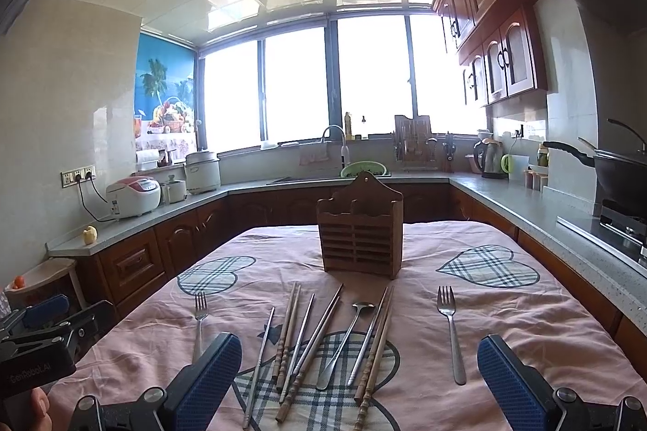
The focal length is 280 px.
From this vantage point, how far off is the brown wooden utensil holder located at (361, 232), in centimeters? ~49.9 cm.
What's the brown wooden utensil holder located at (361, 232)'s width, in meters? ~0.158 m.
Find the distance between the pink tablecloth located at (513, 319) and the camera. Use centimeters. ~33.8 cm.
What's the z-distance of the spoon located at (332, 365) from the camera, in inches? ~11.9 in.
